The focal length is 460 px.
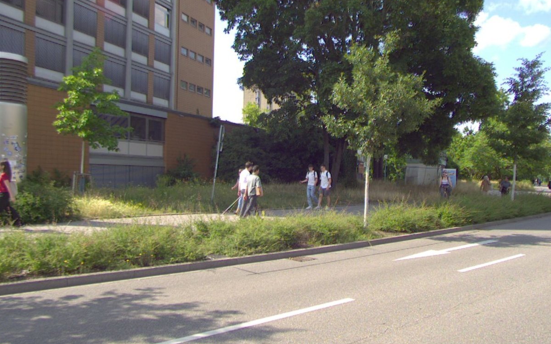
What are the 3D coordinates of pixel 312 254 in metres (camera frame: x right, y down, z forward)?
(0.77, 1.66, 9.52)

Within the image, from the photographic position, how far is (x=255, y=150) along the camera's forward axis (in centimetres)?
3217

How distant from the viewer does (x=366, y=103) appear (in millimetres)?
11528

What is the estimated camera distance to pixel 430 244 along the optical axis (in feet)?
36.3

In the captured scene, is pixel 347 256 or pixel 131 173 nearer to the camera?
pixel 347 256

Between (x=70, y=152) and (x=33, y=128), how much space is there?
6.89ft

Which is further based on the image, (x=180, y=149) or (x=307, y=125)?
(x=180, y=149)

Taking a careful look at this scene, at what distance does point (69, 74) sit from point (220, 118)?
20.1 m

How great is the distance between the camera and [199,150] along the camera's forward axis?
102ft

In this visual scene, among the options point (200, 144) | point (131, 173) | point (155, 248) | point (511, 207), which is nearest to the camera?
point (155, 248)

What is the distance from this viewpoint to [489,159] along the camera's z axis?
55.6 metres

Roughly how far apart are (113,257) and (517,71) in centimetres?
1962

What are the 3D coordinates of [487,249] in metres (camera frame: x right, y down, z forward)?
(4.75, 1.69, 10.26)

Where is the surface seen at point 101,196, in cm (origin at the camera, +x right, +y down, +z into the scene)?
(-614, 82, 1603)

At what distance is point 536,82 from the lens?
20.2 metres

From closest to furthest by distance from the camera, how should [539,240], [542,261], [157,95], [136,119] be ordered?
1. [542,261]
2. [539,240]
3. [136,119]
4. [157,95]

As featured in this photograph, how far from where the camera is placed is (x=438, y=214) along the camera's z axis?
48.8 ft

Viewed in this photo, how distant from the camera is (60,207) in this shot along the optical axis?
39.6 ft

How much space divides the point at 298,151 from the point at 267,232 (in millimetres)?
26772

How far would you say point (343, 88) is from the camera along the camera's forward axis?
12.0m

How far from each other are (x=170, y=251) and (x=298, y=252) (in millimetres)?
2713

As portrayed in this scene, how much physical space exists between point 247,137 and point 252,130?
1.41 meters
